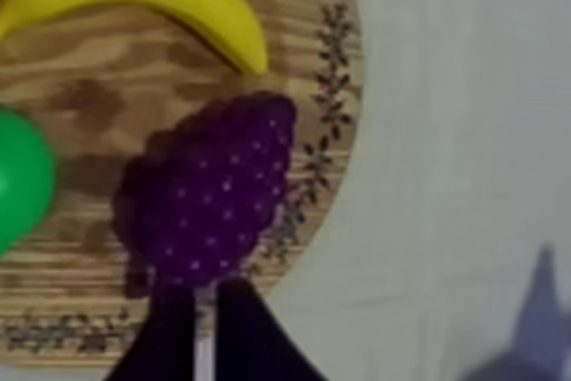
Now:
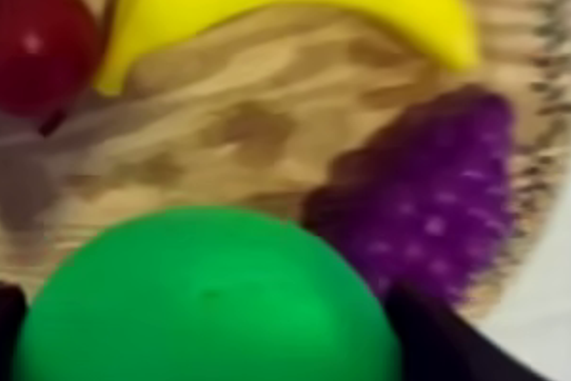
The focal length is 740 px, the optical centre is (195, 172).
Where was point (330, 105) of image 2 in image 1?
[150, 91]
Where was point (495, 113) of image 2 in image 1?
[282, 108]
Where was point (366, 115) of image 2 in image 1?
[178, 104]
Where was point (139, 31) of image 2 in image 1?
[16, 6]
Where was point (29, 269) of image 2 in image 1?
out of view
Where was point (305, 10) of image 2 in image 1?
[139, 15]
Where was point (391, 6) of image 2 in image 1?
[202, 13]
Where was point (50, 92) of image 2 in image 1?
out of view
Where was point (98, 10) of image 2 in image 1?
out of view
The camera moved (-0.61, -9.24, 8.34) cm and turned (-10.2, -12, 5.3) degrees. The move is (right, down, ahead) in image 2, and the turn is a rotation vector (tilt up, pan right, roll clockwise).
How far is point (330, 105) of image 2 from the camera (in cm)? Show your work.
Same point in image 1: (150, 91)
Lens distortion: small
With the camera's turn undone = (150, 91) rotated by (10.2, 12, -5.3) degrees = (293, -51)
Disparity in y = -51 − 105 = -156 px
Pixels from centre = -51 − 172 = -223 px
Depth = (focal length × move down − pixels from centre × move ahead) ÷ disparity = (740 × (-9.24) − (-223) × 8.34) ÷ (-156) = (-6837.6 − (-1859.82)) ÷ (-156) = -4977.78 ÷ (-156) = 31.9 cm
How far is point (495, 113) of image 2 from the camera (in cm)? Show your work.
Same point in image 1: (282, 108)
Lens distortion: too large to triangulate
Depth by eye ≈ 31.5 cm
